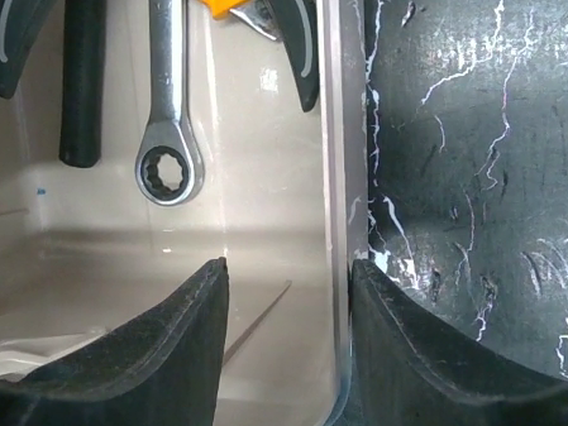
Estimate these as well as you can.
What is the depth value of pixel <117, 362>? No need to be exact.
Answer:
8 cm.
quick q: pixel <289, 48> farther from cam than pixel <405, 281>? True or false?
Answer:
False.
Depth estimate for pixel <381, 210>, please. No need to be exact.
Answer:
25 cm.
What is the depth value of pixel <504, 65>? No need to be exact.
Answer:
22 cm.
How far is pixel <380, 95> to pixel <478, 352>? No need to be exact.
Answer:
17 cm.
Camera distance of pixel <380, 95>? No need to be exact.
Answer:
24 cm.
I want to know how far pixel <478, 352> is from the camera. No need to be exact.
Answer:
8 cm.
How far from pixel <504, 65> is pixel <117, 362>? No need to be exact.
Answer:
19 cm.
